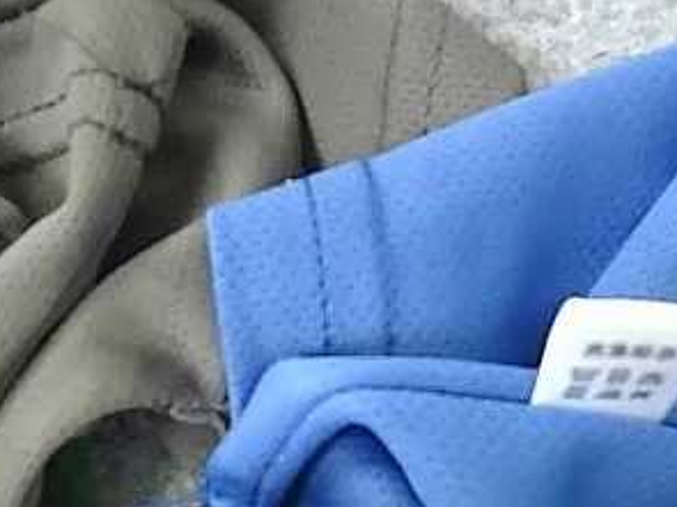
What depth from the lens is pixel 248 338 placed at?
11.0 cm

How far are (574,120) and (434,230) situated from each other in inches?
0.82

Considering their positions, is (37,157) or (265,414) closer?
(265,414)

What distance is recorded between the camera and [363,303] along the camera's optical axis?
11.1 cm

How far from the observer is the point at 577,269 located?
122 mm

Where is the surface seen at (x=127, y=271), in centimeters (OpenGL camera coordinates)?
(-2.4, -0.2, -11.6)

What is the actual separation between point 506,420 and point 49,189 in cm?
6.4

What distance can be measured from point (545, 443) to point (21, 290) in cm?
5.8

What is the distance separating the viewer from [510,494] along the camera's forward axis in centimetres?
10.4

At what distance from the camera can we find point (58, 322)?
0.377 ft

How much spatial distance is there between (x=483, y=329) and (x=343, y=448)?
2.1 cm

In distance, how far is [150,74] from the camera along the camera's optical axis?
0.389 feet

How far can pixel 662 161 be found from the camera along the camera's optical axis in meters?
0.12

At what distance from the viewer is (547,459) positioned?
0.342ft

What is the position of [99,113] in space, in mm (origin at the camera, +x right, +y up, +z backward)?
(-27, 16, -117)

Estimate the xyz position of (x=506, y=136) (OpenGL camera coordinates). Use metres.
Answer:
(0.018, 0.013, -0.118)

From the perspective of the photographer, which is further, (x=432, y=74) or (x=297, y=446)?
(x=432, y=74)

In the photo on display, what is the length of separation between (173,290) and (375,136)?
0.03m

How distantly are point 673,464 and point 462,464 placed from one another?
2.1cm

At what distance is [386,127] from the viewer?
0.435 feet

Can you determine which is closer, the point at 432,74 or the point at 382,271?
the point at 382,271
